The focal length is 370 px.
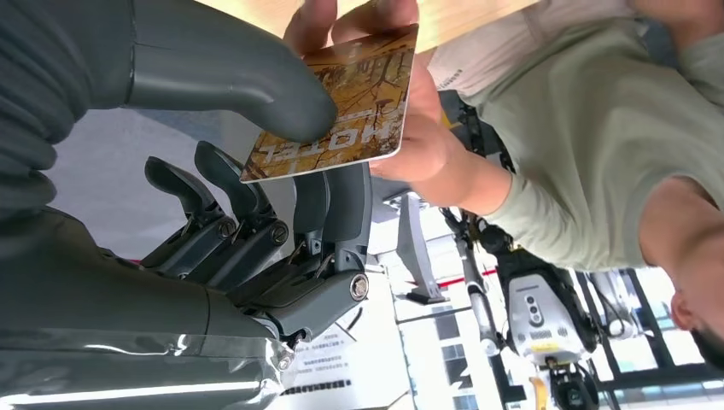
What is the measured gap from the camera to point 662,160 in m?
0.49

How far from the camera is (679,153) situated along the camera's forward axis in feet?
1.59

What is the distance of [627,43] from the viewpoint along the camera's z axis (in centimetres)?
57.2

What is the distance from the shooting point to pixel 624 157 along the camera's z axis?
0.52 metres

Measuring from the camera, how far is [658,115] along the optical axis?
49.9 centimetres

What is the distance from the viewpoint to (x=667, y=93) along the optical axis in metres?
0.50

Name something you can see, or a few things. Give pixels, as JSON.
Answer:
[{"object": "brown patterned card", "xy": [342, 102]}]

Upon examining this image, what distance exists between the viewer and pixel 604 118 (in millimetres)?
529

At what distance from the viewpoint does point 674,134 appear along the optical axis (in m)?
0.49
